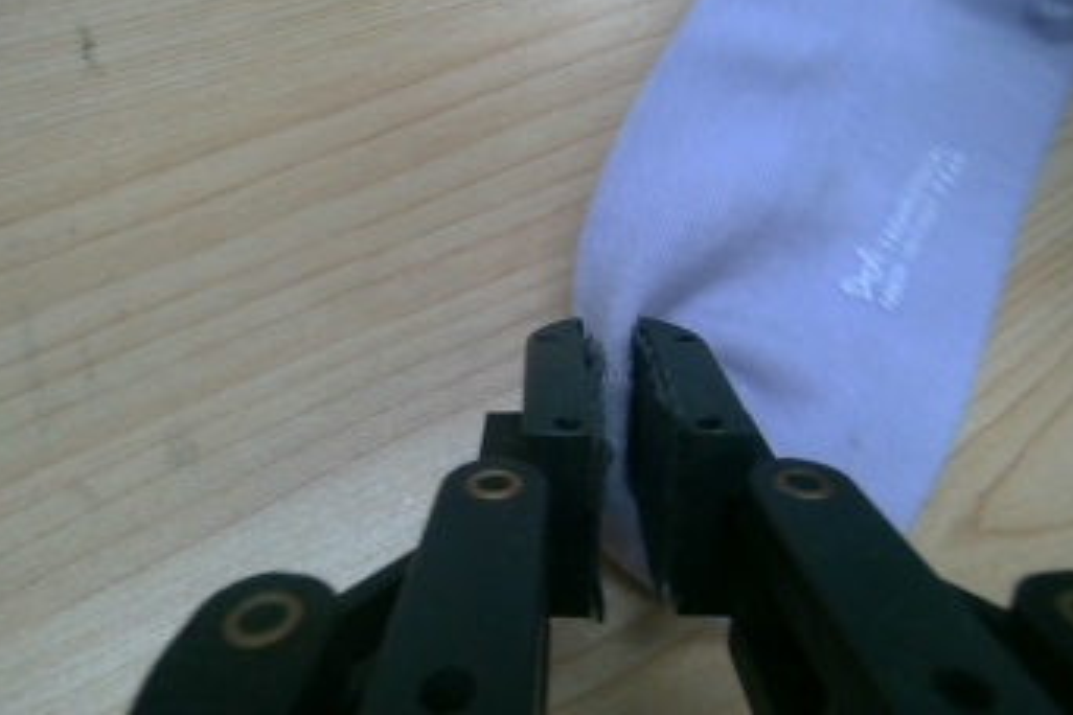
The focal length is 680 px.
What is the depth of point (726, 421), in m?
0.07
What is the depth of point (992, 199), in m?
0.13
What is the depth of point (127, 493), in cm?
11.3
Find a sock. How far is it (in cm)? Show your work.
Position in the image: (842, 123)
Edge pixels: (645, 93), (1006, 261)
Size in pixels = √((1006 − 645)² + (261 − 93)²) = 398 px
Real size ≈ 7.7 cm
Depth = focal length × real size / size in pixels = 680 × 7.7 / 398 = 13.2 cm
